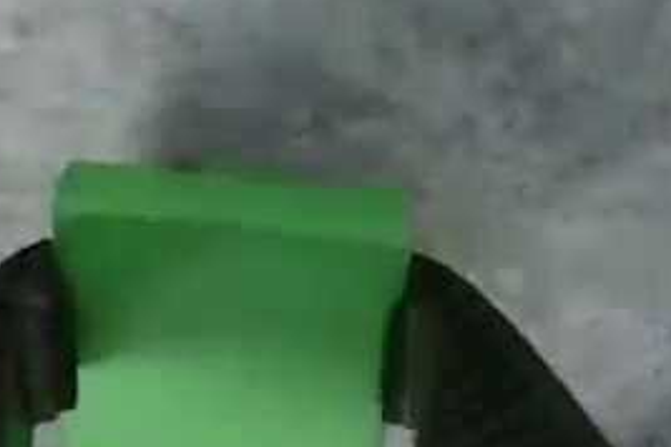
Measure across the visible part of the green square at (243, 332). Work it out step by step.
True span ≈ 3.4 cm
Endpoints: (74, 319), (385, 344)
Span in the image = √((385 - 74)² + (344 - 319)²) = 312 px
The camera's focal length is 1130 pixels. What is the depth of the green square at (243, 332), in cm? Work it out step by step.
Depth = focal length × true span / span in the image = 1130 × 3.4 / 312 = 12.3 cm
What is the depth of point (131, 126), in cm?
13.0
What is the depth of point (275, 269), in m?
0.117
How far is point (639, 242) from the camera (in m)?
0.135
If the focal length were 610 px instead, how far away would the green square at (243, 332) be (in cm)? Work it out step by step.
Depth = focal length × true span / span in the image = 610 × 3.4 / 312 = 6.6 cm
